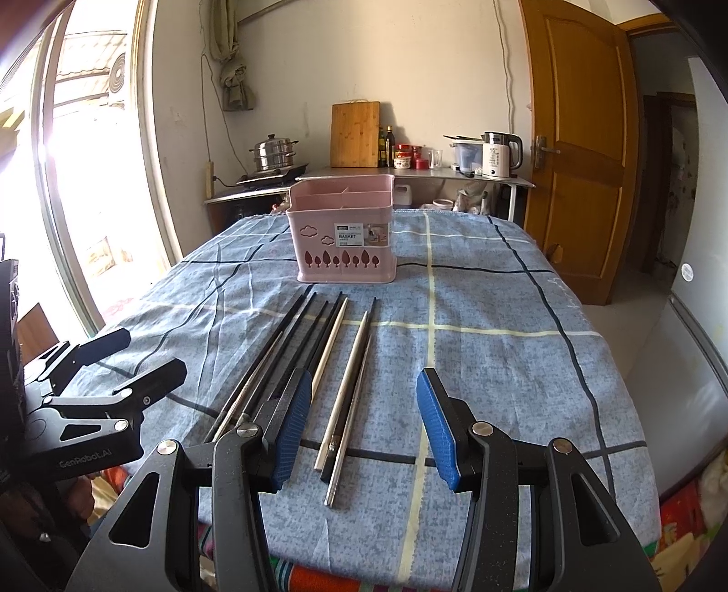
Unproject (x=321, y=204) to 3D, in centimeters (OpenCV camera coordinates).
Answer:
(-6.0, -15.0, 39.3)

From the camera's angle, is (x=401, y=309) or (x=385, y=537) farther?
(x=401, y=309)

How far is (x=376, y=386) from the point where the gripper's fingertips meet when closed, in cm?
11.9

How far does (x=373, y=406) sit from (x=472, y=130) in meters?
1.756

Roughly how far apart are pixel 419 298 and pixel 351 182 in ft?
0.707

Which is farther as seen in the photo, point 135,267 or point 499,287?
point 135,267

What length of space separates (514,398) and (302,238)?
0.329 metres

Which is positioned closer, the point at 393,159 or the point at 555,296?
the point at 555,296

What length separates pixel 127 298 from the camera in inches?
76.02

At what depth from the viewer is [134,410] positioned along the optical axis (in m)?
0.103

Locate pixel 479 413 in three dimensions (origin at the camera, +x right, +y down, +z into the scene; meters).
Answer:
(0.096, 0.088, 0.203)

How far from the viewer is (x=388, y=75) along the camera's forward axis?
128.4 centimetres

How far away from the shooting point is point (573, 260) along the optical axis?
1.327 meters

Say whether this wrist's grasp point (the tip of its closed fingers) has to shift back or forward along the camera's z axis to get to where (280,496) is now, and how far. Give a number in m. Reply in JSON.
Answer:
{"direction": "forward", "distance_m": 0.029}

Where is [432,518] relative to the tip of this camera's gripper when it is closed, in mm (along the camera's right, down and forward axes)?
(45, 102, 10)

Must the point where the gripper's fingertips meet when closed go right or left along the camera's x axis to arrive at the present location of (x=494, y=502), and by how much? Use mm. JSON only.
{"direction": "right", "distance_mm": 30}

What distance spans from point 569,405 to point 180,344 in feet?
1.428

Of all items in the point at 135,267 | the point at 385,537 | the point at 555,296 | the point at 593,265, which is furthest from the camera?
the point at 135,267

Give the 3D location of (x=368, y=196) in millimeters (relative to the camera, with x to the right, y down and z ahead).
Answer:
(9, -156, 378)

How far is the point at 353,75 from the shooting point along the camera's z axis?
131.5 cm

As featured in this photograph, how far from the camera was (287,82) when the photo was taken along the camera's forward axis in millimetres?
1382

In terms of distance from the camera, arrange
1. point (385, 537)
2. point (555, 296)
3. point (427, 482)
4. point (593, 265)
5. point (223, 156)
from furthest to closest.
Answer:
point (223, 156) → point (593, 265) → point (555, 296) → point (427, 482) → point (385, 537)

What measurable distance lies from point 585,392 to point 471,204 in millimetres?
1546

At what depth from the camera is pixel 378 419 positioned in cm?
21.3

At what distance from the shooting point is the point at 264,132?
1602 millimetres

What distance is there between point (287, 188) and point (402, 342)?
1.307 metres

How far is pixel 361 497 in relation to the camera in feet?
0.518
